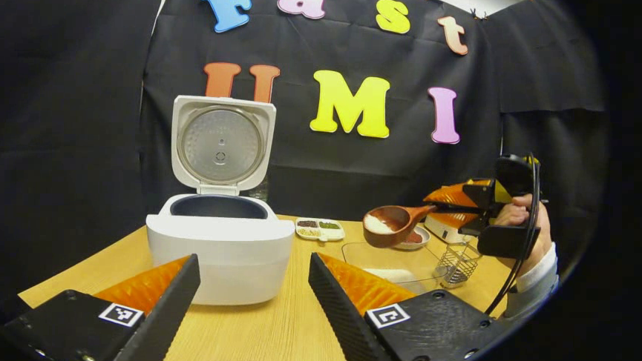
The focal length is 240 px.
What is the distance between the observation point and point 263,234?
0.290 meters

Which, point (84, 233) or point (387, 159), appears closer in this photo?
point (84, 233)

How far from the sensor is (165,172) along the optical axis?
79.7 cm

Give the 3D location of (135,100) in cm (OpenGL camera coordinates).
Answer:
(-70.4, 34.4, -65.8)

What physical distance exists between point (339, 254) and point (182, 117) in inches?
20.32

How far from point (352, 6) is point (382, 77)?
42.7 centimetres

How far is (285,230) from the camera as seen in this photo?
1.035ft

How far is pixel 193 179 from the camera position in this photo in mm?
464

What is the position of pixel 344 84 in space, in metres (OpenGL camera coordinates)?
(0.109, 0.431, -0.889)

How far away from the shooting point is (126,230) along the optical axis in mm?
698

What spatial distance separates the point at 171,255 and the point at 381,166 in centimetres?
84.6

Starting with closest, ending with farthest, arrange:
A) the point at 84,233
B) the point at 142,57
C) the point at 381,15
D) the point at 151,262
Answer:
the point at 151,262 < the point at 84,233 < the point at 142,57 < the point at 381,15

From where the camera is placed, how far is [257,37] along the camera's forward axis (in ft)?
2.588

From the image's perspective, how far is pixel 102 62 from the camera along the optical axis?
0.448 metres

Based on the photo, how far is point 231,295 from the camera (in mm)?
297

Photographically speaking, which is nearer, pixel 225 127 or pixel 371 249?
pixel 225 127

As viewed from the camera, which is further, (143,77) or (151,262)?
(143,77)

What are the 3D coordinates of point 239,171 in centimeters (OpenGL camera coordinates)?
(-18.0, 2.1, -50.3)

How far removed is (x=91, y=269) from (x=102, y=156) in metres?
0.545

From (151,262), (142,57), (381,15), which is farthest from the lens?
(381,15)

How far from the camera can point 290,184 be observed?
0.917 metres

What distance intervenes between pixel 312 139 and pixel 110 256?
2.600ft

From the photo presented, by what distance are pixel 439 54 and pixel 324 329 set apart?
1.229 m
